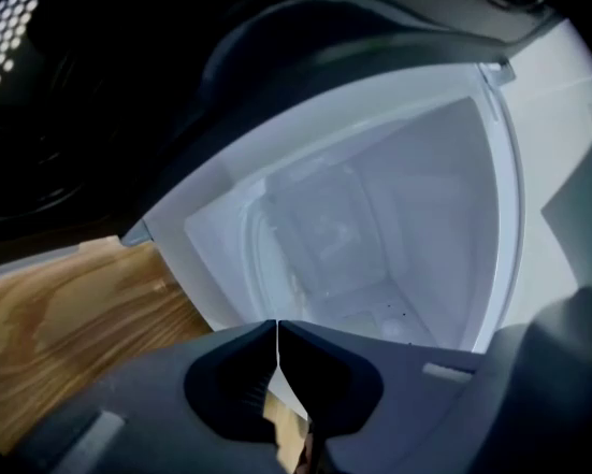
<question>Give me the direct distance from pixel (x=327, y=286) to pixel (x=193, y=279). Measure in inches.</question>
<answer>Approximately 11.9 in.</answer>
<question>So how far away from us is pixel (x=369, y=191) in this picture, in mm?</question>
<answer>Approximately 295 mm.</answer>
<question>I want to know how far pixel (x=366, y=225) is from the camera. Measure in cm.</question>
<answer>Approximately 32.0 cm.</answer>
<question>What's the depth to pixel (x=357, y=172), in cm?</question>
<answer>Approximately 29.2 cm.</answer>
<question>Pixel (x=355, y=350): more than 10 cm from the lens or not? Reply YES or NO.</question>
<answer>NO.</answer>
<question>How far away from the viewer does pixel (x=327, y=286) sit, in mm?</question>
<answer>Approximately 346 mm.</answer>
